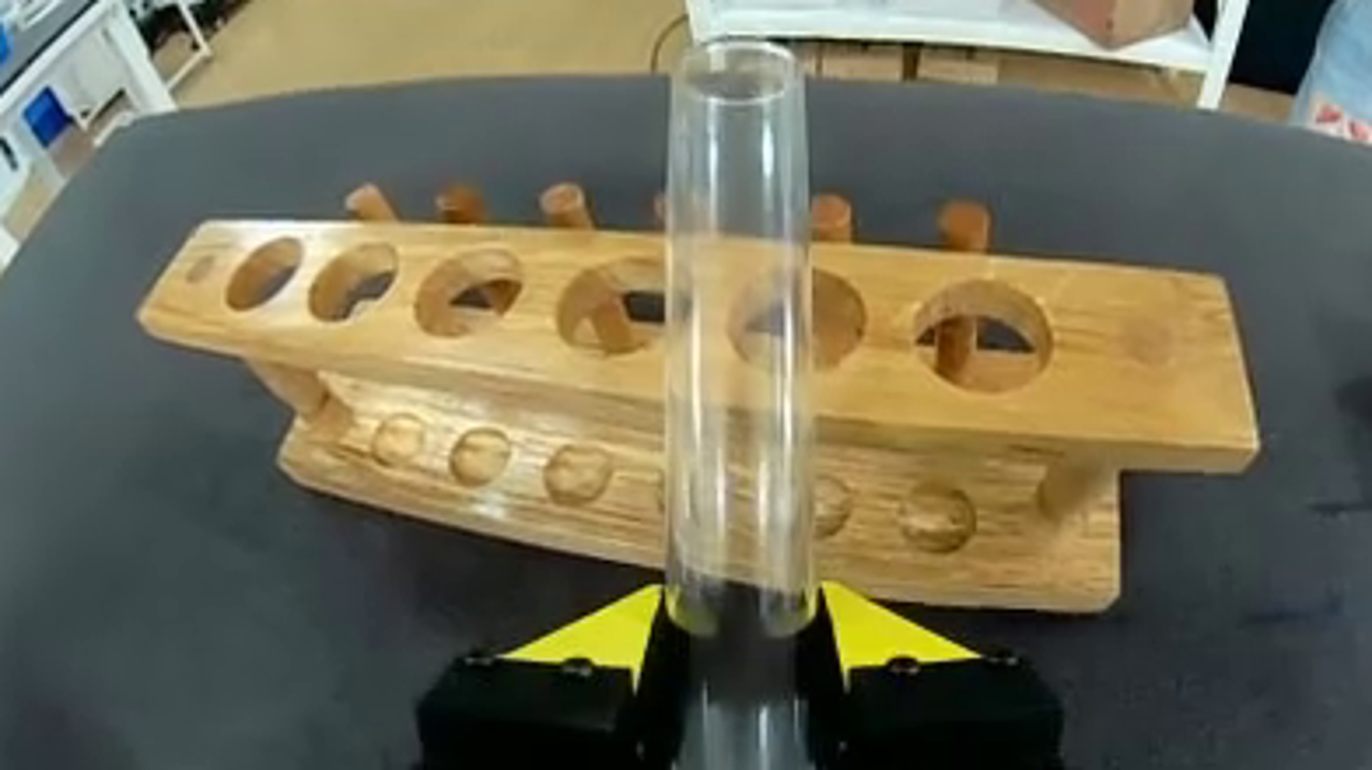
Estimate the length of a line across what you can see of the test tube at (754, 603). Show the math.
True span ~ 2.0 cm
Edges: (666, 603), (813, 603)
Span in pixels = 813 - 666 = 147 px
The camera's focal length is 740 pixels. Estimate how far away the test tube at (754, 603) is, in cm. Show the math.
Distance from the camera = focal length * true span / span in pixels = 740 * 2.0 / 147 = 10.1 cm
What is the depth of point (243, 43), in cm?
229.5
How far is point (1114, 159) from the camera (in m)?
0.255
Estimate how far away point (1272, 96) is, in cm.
143.1
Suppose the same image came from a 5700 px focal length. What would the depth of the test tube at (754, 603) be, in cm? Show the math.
Distance from the camera = focal length * true span / span in pixels = 5700 * 2.0 / 147 = 77.6 cm
